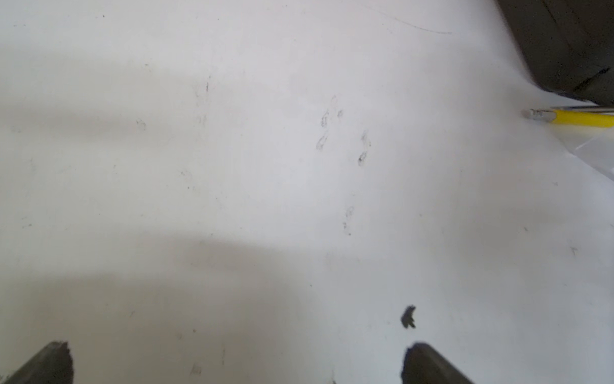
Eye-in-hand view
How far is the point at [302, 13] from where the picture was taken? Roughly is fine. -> ~10in.
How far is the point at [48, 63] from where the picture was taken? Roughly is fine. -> ~6in.
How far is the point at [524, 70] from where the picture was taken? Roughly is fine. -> ~12in.
